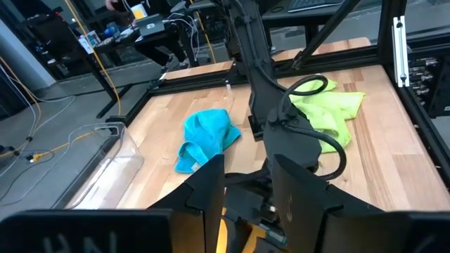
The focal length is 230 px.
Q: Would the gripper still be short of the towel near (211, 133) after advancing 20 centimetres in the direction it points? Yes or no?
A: Yes
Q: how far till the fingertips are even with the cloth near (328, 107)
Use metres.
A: Roughly 0.38 metres
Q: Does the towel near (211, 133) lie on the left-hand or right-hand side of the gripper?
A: Left
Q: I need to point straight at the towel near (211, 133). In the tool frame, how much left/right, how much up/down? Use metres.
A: 0.04 metres to the left and 0.12 metres down
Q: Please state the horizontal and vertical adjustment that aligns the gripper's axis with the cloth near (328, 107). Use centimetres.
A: 21 centimetres to the right and 7 centimetres down
